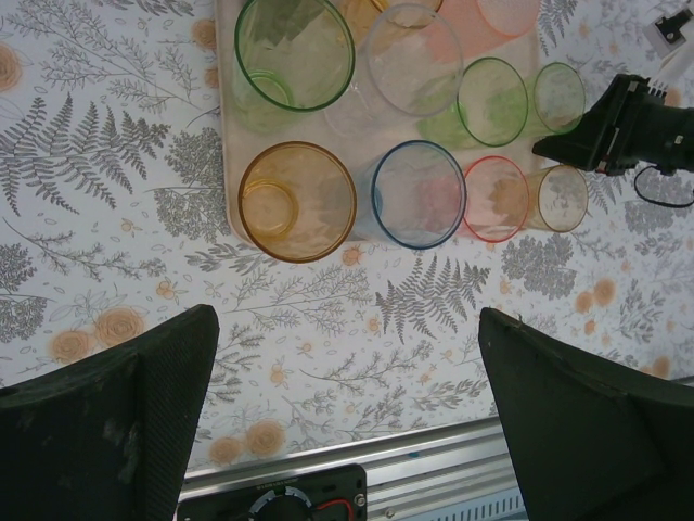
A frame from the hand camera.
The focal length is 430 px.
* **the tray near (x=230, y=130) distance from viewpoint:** 0.404 metres
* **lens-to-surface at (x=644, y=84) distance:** 0.416 metres
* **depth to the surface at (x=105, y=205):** 0.376 metres
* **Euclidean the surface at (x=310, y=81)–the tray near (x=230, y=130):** 0.093 metres
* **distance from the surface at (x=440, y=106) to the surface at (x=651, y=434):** 0.305 metres
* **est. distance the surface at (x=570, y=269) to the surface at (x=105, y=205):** 0.560 metres
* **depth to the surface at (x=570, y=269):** 0.573 metres
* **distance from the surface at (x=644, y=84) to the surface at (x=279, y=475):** 0.545 metres
